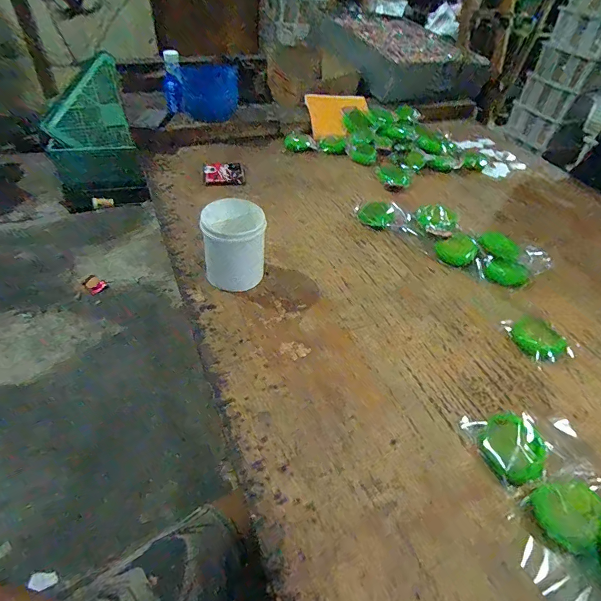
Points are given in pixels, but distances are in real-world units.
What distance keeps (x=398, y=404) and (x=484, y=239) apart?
0.455m

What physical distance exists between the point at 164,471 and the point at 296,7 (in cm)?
269.2

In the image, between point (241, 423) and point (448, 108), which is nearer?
point (241, 423)

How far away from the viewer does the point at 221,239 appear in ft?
1.970

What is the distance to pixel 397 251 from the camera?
0.793 metres

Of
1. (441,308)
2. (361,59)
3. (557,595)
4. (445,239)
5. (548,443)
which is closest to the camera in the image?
(557,595)

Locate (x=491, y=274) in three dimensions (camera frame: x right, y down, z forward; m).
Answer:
(0.381, -0.052, 0.755)

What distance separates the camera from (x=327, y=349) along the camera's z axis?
0.608 metres

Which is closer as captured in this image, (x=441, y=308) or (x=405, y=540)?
(x=405, y=540)

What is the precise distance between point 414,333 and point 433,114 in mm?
1077

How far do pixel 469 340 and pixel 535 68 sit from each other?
2.256 metres

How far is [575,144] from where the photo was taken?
203.4 centimetres

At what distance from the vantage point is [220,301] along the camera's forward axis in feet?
2.149

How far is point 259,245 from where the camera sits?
627 mm

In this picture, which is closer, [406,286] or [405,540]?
[405,540]

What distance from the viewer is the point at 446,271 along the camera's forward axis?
0.765 m

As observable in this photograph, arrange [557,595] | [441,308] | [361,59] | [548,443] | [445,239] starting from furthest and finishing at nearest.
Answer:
[361,59] → [445,239] → [441,308] → [548,443] → [557,595]

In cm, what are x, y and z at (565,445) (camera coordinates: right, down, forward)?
(36.4, 19.9, 51.8)

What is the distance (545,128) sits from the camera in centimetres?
211.5

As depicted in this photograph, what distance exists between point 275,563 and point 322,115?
3.801ft

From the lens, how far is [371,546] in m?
0.419

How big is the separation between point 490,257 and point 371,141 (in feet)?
1.819

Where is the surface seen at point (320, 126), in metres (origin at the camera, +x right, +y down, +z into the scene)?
(0.061, -0.541, 1.173)
